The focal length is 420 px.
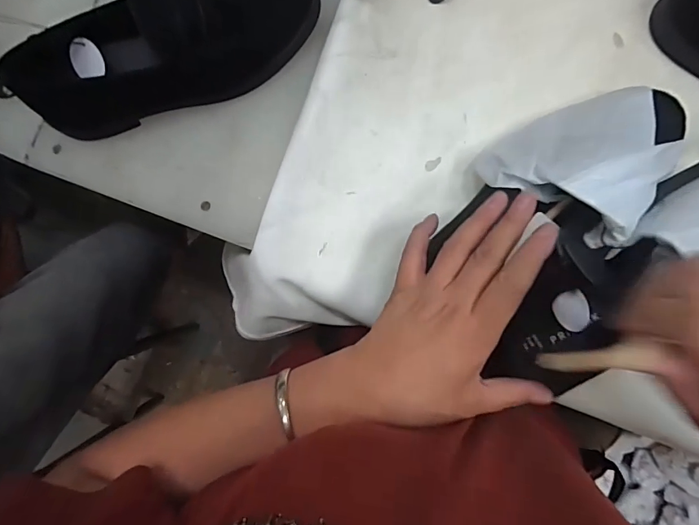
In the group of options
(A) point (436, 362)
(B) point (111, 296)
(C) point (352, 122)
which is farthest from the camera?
(B) point (111, 296)

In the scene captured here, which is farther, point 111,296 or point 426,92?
point 111,296

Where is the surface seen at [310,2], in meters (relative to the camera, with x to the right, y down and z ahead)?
(-0.036, -0.241, 0.375)

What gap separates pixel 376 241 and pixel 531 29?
254 mm

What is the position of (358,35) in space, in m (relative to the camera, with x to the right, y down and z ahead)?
(0.008, -0.211, 0.380)

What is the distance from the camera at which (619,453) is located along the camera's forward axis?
854 millimetres

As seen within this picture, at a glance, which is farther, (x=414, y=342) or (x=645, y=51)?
(x=645, y=51)

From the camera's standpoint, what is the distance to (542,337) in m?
0.35

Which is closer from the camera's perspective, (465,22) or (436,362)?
(436,362)

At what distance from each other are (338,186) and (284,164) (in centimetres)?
5.3

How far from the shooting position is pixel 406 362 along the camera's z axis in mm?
275

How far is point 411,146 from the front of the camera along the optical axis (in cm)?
39.2

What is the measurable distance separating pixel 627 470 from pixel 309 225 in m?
0.85

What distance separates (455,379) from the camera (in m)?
0.27

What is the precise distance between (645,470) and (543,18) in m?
0.83

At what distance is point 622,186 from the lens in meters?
0.31

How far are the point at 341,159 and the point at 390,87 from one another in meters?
0.08

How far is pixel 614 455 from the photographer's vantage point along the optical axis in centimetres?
86.0

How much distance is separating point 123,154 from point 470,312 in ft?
1.12

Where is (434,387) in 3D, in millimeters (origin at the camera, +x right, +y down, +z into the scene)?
(53, 78, 271)

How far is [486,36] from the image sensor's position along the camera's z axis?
39.8cm

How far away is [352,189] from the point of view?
38.3cm

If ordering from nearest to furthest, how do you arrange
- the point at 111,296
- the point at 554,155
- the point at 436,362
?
the point at 436,362
the point at 554,155
the point at 111,296
